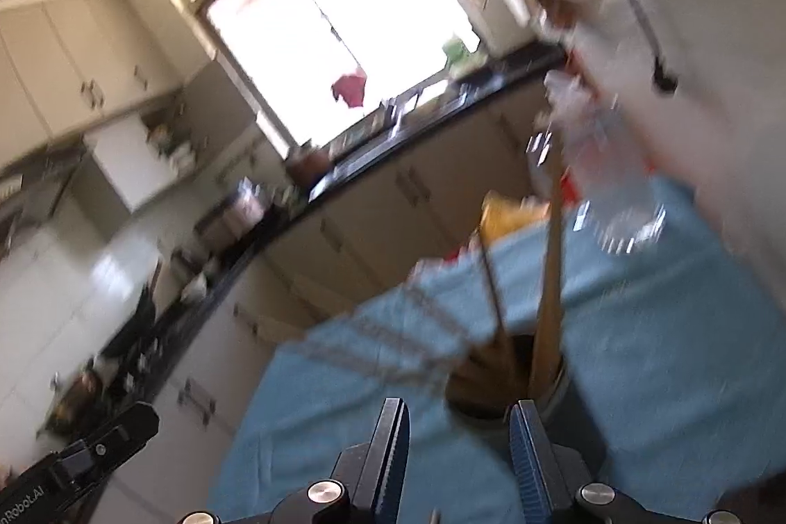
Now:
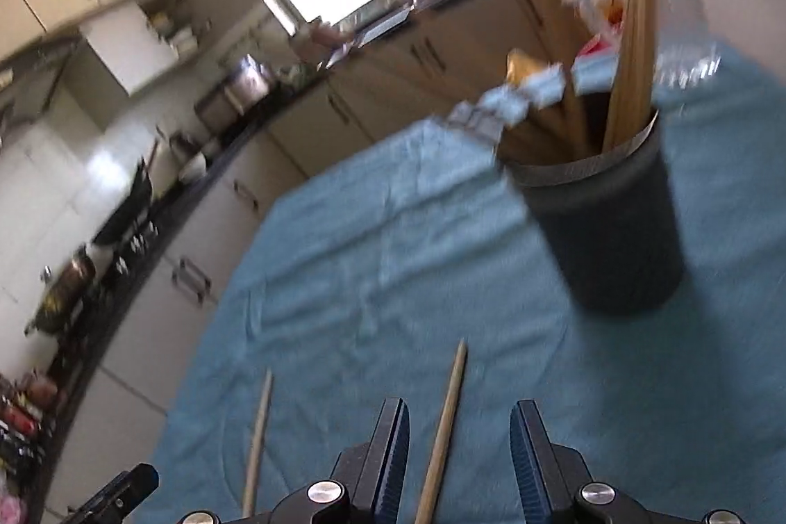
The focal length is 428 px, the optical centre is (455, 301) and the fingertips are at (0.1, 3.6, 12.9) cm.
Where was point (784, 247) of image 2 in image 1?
[690, 429]
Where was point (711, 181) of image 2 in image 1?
[640, 366]
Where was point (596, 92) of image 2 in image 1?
[524, 335]
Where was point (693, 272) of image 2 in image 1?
[612, 455]
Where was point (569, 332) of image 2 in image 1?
[513, 507]
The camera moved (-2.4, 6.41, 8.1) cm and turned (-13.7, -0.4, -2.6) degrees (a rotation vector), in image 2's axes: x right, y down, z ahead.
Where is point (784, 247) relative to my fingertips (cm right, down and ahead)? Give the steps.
Same point in image 1: (690, 429)
Lens distortion: too large to triangulate
Depth ≈ 18.9 cm
Right of the camera ≈ 18.7 cm
Down from the camera ≈ -3.1 cm
From the fingertips = (right, down, depth) - fingertips = (18.7, -3.1, 18.9) - (0.1, 3.6, 12.9) = (18.6, -6.7, 6.0) cm
Between the fingers? no
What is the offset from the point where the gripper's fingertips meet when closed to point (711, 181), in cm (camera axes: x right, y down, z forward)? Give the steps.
Same point in image 1: (640, 366)
Lens distortion: too large to triangulate
Depth ≈ 24.7 cm
Right of the camera ≈ 17.5 cm
Down from the camera ≈ -8.2 cm
From the fingertips = (right, down, depth) - fingertips = (17.5, -8.2, 24.7) - (0.1, 3.6, 12.9) = (17.4, -11.8, 11.8) cm
Between the fingers? no
